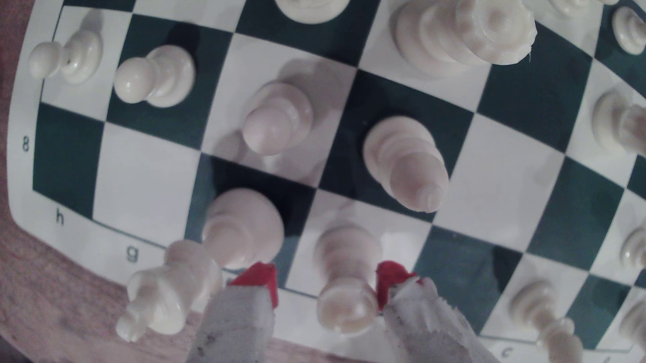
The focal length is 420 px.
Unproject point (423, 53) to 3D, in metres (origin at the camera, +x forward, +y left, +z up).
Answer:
(0.100, -0.026, 0.033)

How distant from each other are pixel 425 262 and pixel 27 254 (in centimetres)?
16.7

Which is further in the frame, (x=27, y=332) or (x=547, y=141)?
(x=27, y=332)

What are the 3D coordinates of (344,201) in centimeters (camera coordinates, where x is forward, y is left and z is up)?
(12.2, -0.6, -0.6)

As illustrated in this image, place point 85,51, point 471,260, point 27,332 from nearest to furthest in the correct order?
1. point 85,51
2. point 471,260
3. point 27,332

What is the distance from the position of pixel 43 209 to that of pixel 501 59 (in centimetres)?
15.9

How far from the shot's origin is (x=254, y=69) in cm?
11.2

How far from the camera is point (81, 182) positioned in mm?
123

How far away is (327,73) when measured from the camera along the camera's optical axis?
0.366ft

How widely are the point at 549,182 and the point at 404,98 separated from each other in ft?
0.184

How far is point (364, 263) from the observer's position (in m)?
0.112

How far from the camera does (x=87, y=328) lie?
144 millimetres

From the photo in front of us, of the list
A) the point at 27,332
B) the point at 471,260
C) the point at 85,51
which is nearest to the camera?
the point at 85,51

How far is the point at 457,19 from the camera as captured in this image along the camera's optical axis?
6.2 cm

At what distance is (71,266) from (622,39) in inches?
8.88

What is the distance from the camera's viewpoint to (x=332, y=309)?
101mm

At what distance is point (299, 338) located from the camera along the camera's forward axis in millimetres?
137

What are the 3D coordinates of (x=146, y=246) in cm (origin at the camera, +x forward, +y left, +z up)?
(12.8, 6.0, -2.2)

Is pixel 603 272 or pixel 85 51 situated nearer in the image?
pixel 85 51

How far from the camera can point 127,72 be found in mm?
84

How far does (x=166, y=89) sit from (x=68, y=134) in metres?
0.050

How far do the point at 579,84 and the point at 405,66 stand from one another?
60 millimetres
